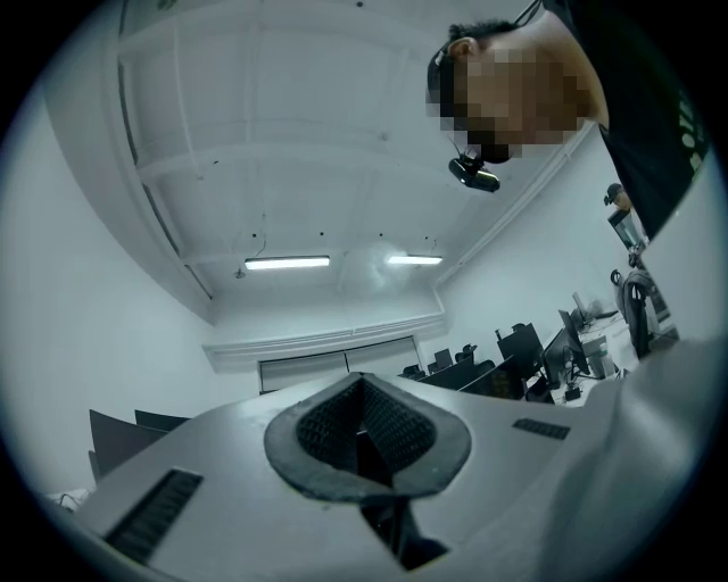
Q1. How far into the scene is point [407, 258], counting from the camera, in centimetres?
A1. 292.4

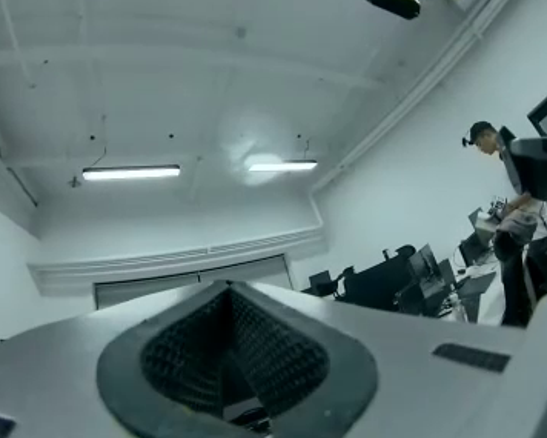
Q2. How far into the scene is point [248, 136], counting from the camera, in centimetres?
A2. 342.7

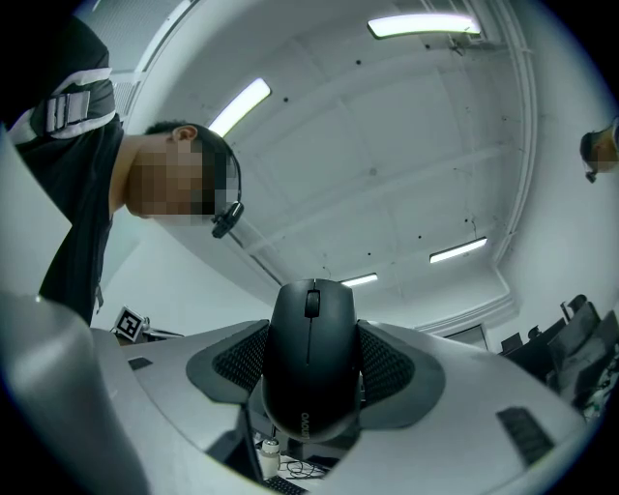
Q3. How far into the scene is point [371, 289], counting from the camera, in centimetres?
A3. 377.0

